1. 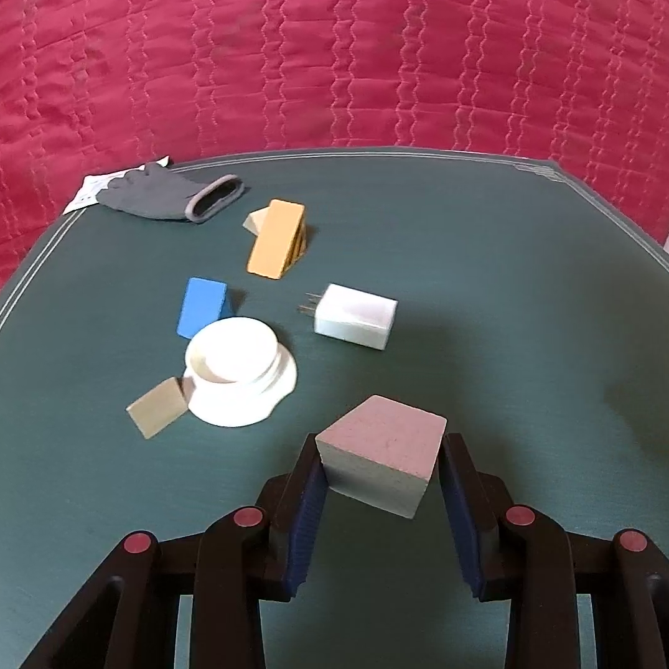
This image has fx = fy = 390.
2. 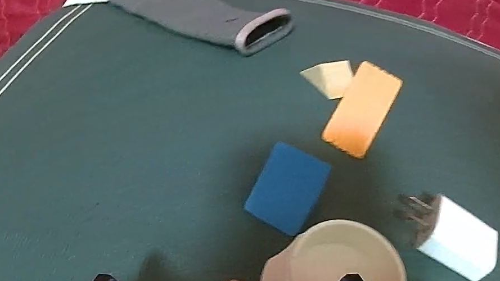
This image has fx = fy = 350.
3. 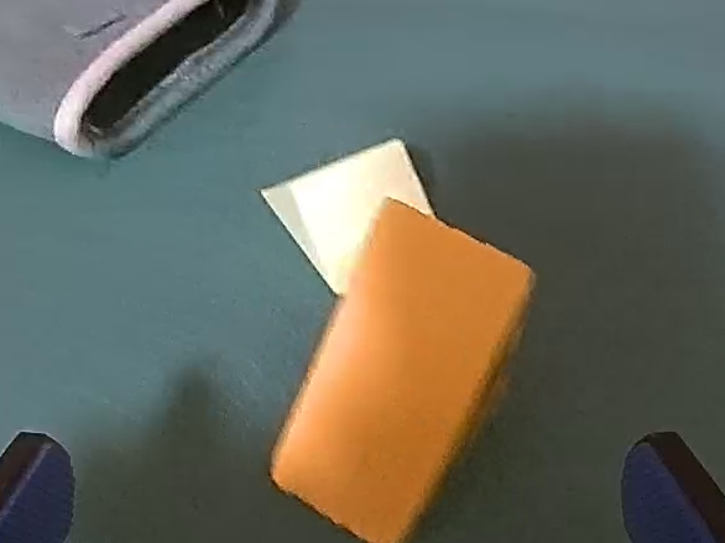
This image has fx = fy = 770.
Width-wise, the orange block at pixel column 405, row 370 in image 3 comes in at 1.3 in.
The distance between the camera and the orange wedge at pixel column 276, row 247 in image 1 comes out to 10.7 in.
